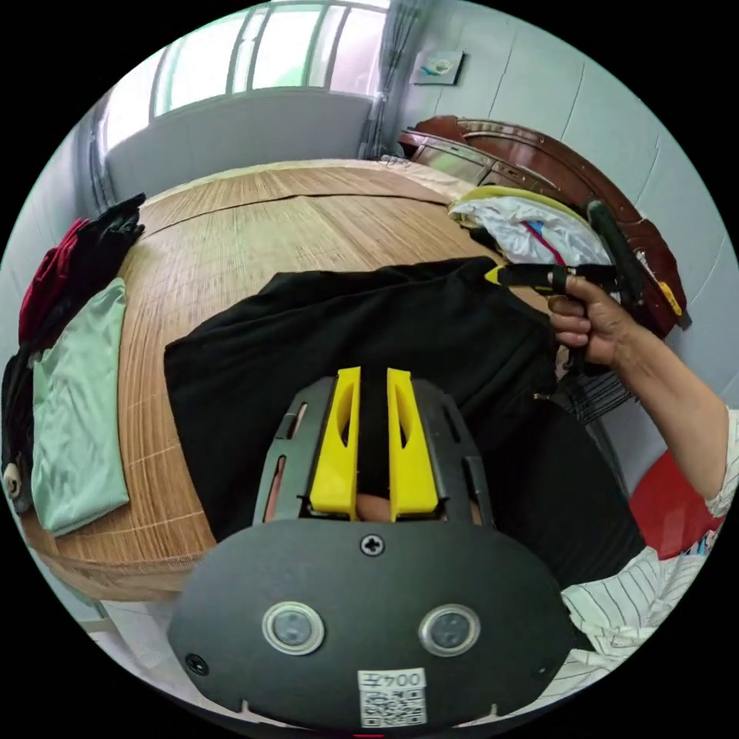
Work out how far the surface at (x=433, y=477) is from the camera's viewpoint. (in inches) Its depth is about 2.7 inches.
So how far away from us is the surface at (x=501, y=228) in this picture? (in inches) The depth is 21.9 inches.
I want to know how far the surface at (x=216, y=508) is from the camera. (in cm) Roughly 14.6 centimetres.
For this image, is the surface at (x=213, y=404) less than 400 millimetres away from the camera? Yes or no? yes
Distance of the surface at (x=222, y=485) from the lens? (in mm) 156 millimetres or so.
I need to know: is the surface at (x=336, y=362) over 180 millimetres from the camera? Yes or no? yes
